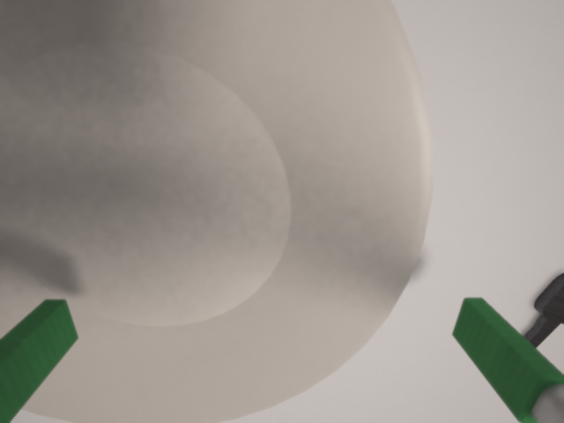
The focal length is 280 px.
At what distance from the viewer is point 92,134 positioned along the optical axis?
6.8 centimetres

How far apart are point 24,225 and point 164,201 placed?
3.9 cm

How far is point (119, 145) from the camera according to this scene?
7.0 centimetres

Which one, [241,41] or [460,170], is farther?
[460,170]

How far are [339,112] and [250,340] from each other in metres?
0.07

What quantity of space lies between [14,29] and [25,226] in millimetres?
49

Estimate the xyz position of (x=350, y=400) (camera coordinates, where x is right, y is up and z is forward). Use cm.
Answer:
(3.0, -8.2, 12.1)

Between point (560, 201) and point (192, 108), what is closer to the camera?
point (192, 108)

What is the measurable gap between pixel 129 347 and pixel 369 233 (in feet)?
0.28

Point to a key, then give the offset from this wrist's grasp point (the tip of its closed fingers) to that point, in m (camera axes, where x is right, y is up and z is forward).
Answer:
[548,311], offset (0.100, -0.008, 0.026)

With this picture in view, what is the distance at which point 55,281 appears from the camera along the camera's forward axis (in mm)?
84

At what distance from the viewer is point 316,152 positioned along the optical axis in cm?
6.8

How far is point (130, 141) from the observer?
6.9 centimetres

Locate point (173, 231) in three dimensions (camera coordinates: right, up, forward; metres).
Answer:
(-0.031, -0.006, 0.080)

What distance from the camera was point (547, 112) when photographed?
0.250 feet

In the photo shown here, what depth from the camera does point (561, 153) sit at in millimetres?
81

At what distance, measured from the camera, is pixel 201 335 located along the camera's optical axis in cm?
9.3

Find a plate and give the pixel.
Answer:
[206, 195]

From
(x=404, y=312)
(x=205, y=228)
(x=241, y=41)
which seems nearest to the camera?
(x=241, y=41)
